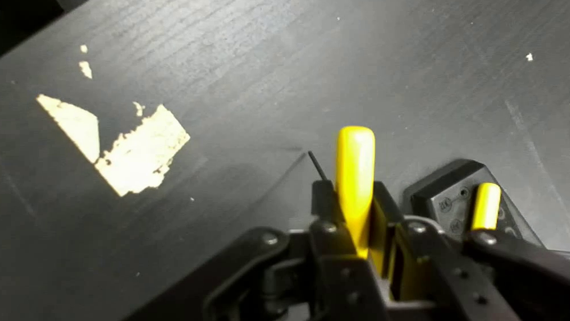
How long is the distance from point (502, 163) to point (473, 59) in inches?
3.17

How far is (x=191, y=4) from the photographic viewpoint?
9.13 inches

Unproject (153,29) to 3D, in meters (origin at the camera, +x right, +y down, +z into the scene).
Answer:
(-0.072, -0.071, 0.226)

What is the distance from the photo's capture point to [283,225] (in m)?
0.260

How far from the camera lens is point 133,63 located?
223 mm

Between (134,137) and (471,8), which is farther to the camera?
(471,8)

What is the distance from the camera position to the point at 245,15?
9.56 inches

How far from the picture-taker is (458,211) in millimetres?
288

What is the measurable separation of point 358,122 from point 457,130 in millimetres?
79

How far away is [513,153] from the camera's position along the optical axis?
32.0cm

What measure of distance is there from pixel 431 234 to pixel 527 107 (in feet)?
0.809

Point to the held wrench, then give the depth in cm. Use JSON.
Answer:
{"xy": [355, 168], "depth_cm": 15.2}

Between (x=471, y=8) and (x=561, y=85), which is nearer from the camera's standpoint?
(x=471, y=8)

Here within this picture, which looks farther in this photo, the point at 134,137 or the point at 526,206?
the point at 526,206

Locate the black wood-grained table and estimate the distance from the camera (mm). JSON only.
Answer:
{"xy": [255, 42], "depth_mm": 246}

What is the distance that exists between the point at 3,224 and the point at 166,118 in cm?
9.7

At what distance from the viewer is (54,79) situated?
0.692 ft

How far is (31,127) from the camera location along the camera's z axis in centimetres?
20.8

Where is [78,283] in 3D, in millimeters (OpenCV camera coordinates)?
(-111, 66, 221)
